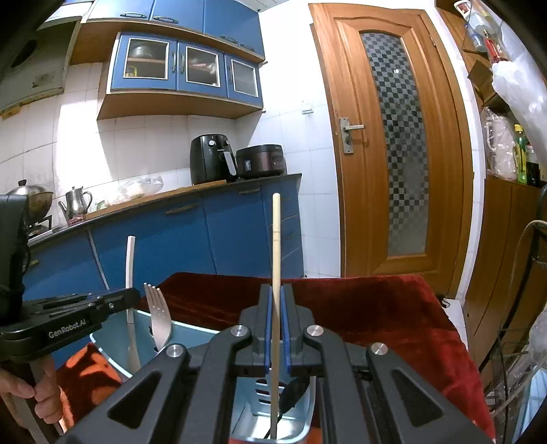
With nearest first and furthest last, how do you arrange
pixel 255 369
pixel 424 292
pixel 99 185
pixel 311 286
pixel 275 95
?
pixel 255 369, pixel 424 292, pixel 311 286, pixel 99 185, pixel 275 95

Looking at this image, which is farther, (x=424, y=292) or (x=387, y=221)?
(x=387, y=221)

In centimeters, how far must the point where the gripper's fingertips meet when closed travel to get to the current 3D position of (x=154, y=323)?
11.6

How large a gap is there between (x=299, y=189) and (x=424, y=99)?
1023mm

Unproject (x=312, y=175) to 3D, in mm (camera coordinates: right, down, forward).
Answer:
(252, -414, 1335)

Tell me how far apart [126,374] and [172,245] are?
0.68 m

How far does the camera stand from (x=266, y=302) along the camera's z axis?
0.10 metres

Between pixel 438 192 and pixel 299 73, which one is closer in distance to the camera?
pixel 438 192

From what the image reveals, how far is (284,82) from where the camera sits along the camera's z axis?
1188mm

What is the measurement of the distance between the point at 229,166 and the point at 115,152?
0.67 meters

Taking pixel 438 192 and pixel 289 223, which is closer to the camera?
pixel 438 192

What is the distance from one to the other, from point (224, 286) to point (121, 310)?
0.926ft

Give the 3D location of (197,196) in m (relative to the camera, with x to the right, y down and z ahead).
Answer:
(-0.304, -0.162, 0.782)

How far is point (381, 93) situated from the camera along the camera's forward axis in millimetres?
761

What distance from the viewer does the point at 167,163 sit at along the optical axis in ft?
3.67

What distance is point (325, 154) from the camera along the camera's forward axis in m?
1.24

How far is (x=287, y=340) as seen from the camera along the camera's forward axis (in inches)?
3.02

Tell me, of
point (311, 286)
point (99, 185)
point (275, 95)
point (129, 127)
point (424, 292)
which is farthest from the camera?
point (275, 95)

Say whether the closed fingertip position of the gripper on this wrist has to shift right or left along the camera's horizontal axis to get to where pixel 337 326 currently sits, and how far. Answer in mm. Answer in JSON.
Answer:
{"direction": "right", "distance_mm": 88}

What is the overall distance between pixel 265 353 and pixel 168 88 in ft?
3.78

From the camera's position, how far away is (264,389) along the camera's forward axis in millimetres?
144

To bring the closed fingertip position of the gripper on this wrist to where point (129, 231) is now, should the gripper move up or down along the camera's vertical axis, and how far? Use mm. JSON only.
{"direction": "up", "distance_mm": 57}

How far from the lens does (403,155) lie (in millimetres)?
842

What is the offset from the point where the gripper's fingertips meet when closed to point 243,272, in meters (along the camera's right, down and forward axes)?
(-0.157, 0.143, 0.922)

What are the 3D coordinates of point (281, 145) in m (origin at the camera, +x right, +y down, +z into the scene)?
(0.049, -0.650, 1.381)

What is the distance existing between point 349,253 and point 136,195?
1.06m

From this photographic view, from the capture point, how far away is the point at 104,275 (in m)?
0.50
